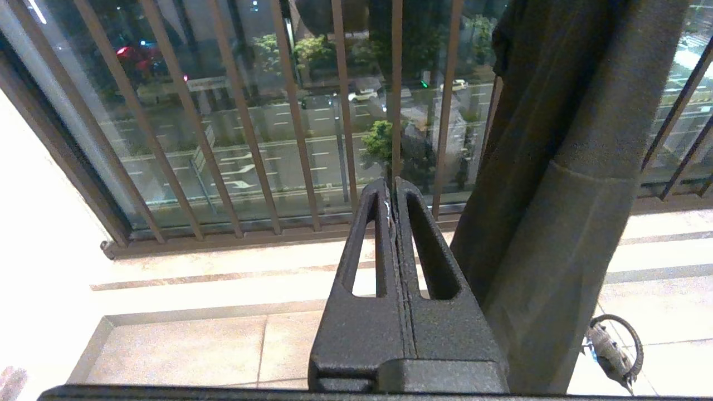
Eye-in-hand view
The 3D distance between point x=319, y=236 and point x=97, y=220 comes to 688 millimetres.
The direct distance between point x=142, y=373 and point x=279, y=40 works out to 1138 millimetres.
The distance between the lens and point x=36, y=275 is 1003 millimetres.
Point x=319, y=236 and point x=279, y=40 differ in depth, and the closer of them is point x=279, y=40.
In the depth comparison of point x=97, y=220 and point x=187, y=319, the closer one is point x=97, y=220.
The scene depth at point x=142, y=373 is 1194 millimetres.
The 3D distance between point x=635, y=245 and point x=187, y=319 comes to 1564 millimetres.
